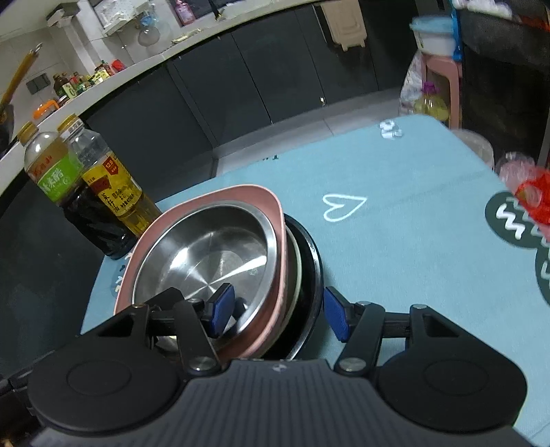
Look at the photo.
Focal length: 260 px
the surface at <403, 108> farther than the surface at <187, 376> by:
38 inches.
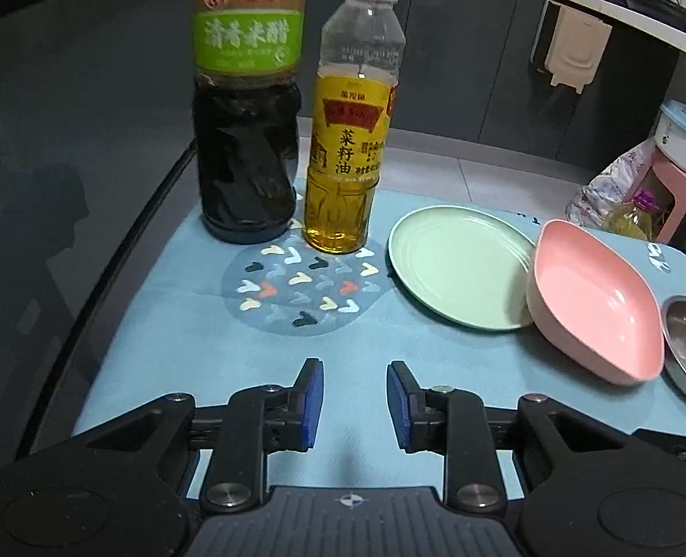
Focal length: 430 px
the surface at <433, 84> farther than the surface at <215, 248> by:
37 inches.
